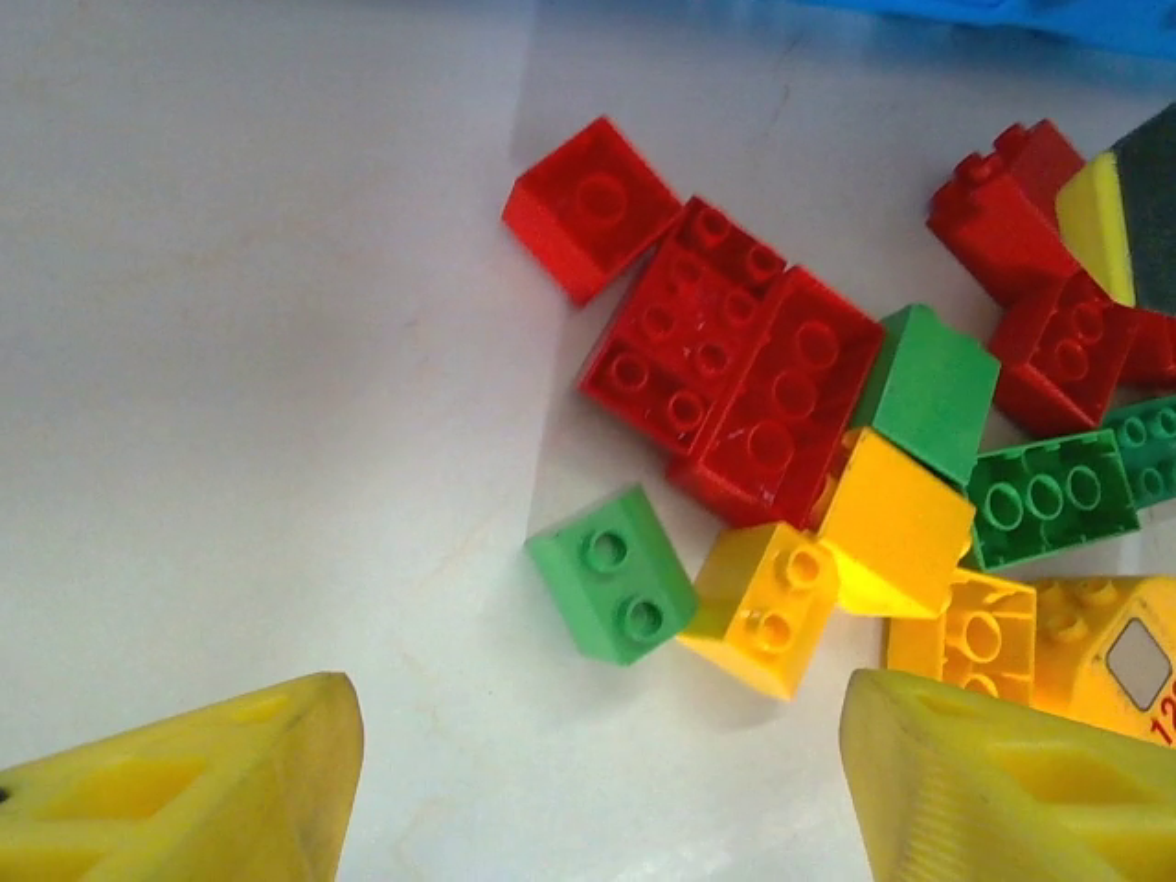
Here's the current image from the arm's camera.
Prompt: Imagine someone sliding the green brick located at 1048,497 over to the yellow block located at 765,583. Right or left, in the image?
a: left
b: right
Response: a

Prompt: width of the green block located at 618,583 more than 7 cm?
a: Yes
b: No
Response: b

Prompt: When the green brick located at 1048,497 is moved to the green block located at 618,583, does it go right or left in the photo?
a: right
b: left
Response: b

